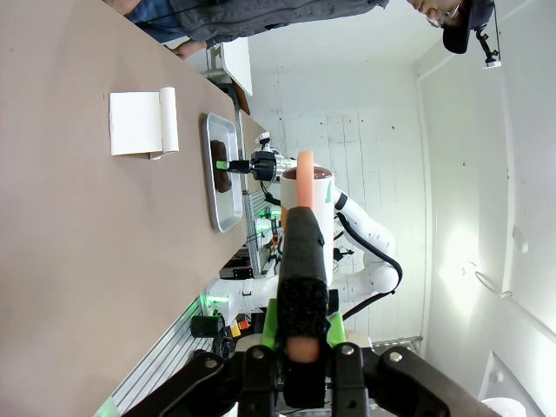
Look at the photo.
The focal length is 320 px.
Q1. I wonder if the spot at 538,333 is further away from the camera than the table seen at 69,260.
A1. Yes.

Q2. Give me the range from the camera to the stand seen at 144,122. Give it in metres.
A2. 0.461 metres.

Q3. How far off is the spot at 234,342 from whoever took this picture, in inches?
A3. 48.9 inches.

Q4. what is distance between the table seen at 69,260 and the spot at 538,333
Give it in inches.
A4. 101.2 inches.

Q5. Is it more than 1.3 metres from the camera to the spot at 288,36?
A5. Yes.

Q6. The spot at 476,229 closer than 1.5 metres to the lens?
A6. No.

